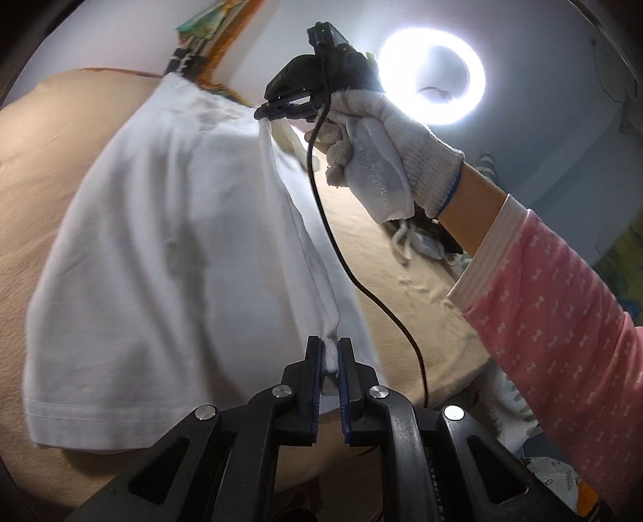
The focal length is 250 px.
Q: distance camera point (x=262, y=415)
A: Around 6.4 cm
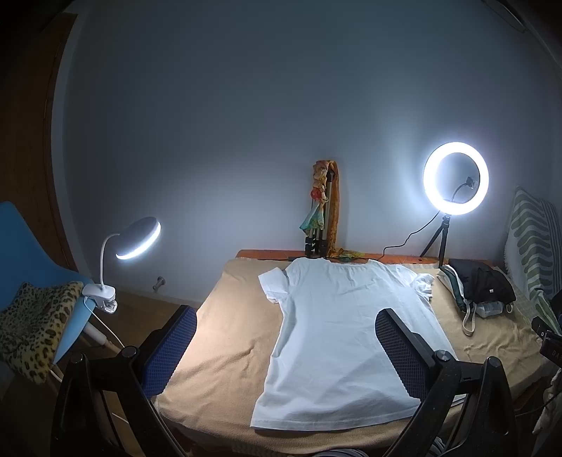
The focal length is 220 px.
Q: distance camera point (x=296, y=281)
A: Around 61.8 cm
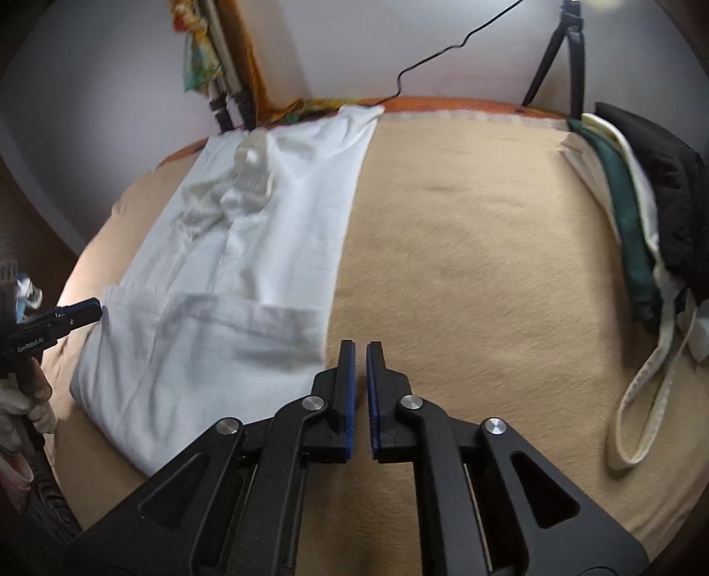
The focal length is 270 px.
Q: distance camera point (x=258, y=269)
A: Around 15.8 cm
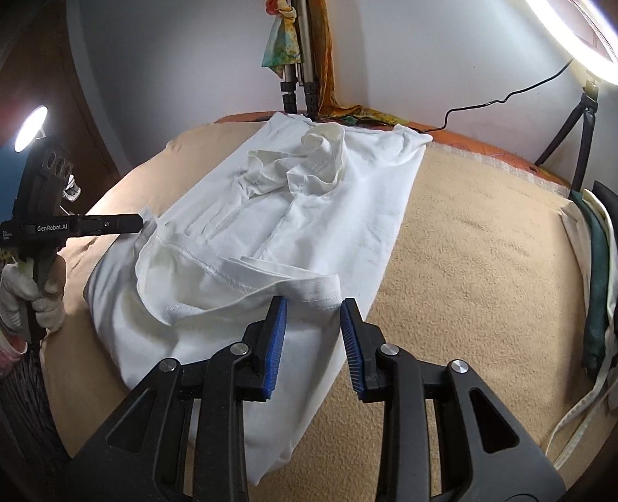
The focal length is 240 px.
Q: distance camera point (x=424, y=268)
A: Around 14.9 cm
